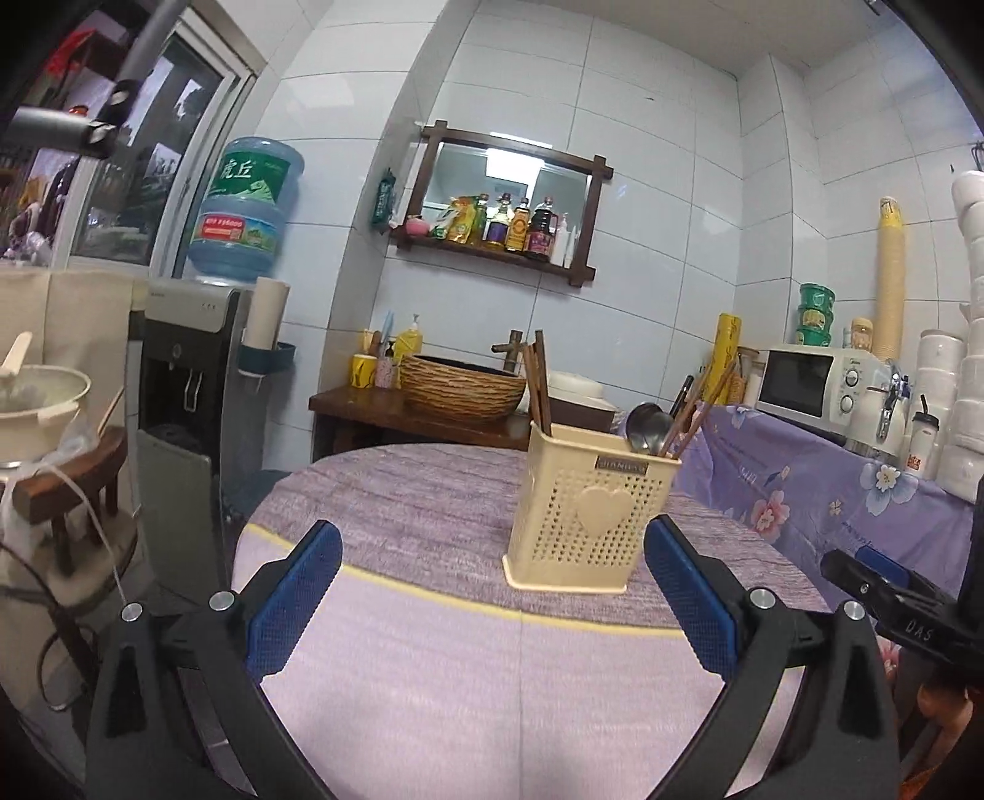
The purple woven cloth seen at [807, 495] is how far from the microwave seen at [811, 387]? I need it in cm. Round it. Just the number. 37
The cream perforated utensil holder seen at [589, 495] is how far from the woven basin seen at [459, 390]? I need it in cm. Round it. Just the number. 69
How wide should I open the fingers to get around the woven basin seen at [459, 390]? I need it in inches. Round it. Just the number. 6
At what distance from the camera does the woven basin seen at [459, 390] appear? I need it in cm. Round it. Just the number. 98
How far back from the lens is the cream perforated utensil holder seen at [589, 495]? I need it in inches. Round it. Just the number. 13
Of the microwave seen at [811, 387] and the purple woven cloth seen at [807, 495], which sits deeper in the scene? microwave
